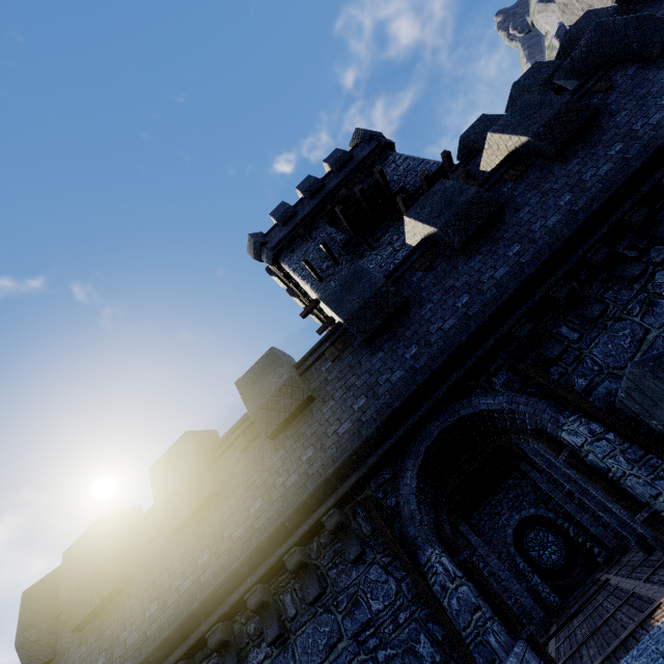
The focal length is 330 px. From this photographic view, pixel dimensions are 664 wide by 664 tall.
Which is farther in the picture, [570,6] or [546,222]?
[570,6]

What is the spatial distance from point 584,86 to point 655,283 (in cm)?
595

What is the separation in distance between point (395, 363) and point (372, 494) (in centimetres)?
255

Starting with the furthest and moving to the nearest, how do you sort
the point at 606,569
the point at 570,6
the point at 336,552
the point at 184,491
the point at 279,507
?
1. the point at 570,6
2. the point at 606,569
3. the point at 184,491
4. the point at 279,507
5. the point at 336,552

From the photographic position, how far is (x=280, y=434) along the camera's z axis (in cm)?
743

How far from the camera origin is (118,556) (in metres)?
7.82

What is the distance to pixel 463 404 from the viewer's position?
20.4ft

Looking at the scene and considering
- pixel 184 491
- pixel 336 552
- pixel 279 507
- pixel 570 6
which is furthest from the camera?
pixel 570 6

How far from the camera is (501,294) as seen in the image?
652 cm

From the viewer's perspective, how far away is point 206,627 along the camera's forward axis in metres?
6.14

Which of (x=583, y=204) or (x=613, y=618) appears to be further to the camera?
(x=613, y=618)

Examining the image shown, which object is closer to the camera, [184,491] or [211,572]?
[211,572]

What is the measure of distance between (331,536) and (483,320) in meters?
5.03

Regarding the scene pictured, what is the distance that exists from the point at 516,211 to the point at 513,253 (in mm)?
1228

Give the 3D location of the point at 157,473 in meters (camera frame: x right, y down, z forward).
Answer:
(-4.22, 3.42, 8.02)

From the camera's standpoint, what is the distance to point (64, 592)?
24.7 ft

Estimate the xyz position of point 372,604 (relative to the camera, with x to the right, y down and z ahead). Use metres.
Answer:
(0.67, 4.43, 5.40)

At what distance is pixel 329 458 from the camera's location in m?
6.57

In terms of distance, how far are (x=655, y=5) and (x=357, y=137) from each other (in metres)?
14.4

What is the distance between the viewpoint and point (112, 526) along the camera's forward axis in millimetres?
8281

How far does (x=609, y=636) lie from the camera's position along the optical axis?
6836 mm

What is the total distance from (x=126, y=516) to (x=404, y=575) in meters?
7.50

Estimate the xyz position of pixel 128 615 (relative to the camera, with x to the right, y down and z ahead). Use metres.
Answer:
(-4.31, 6.00, 7.02)
